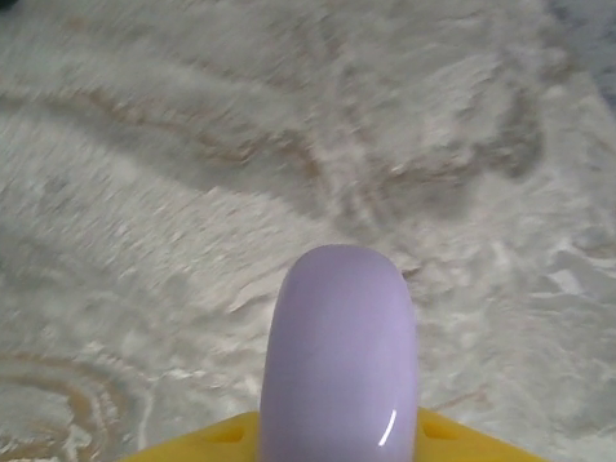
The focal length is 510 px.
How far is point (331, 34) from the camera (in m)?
0.319
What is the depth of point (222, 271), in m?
0.224
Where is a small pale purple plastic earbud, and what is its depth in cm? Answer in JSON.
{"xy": [337, 405], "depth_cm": 5.9}
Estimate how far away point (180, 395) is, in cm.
19.7
